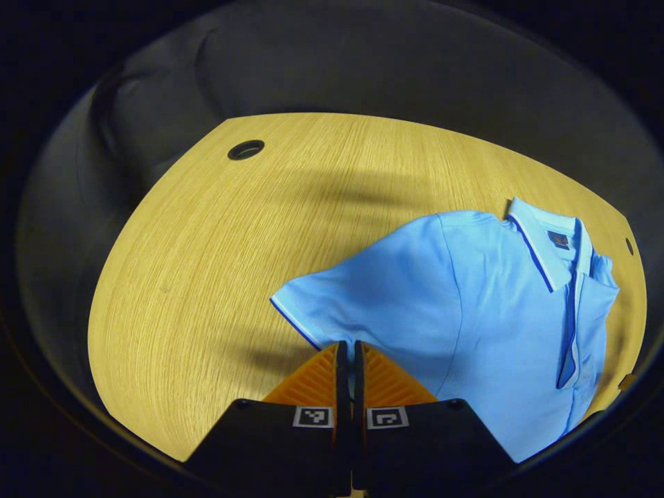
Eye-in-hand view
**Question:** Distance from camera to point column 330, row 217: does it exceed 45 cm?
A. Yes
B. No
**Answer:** B

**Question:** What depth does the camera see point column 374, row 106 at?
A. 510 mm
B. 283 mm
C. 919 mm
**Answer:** B

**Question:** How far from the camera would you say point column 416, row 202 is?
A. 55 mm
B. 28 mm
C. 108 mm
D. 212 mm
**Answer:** D

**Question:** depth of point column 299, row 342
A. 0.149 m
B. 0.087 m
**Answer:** A

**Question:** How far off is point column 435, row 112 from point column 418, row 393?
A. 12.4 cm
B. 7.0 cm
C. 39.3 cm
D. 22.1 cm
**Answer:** C

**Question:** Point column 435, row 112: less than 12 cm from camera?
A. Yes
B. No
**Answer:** B

